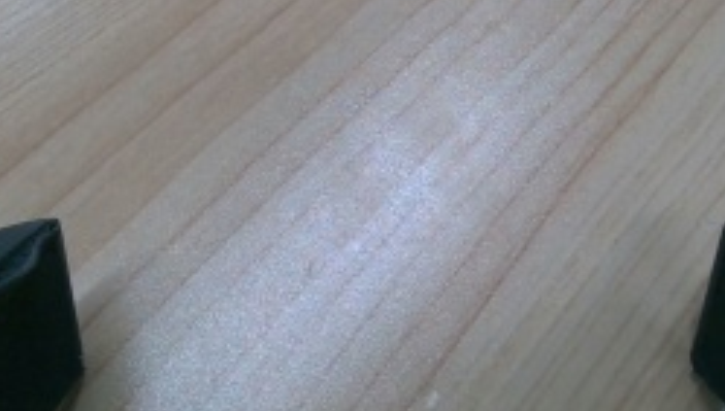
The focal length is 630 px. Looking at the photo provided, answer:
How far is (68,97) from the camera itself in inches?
4.53

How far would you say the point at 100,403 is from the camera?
0.298ft

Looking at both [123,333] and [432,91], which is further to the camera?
[432,91]

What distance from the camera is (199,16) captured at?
0.12 metres

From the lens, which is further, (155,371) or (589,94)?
(589,94)

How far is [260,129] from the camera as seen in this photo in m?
0.11

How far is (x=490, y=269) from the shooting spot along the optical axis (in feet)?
0.34

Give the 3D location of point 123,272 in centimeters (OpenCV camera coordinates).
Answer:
(-3.9, 1.1, 10.0)

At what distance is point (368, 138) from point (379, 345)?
3.7 cm

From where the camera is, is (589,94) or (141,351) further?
(589,94)

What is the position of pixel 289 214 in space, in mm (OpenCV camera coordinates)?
(-12, 2, 106)

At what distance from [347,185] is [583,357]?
47mm

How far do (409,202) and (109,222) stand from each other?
5.0cm

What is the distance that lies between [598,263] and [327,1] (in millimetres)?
71

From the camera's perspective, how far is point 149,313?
3.84 inches

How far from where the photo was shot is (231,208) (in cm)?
10.6

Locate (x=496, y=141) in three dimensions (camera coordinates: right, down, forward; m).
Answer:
(0.024, -0.011, 0.114)

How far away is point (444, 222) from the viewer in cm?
10.6

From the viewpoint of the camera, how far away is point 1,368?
0.219ft

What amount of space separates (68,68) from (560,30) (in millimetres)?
94

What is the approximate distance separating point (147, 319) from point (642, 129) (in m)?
0.09
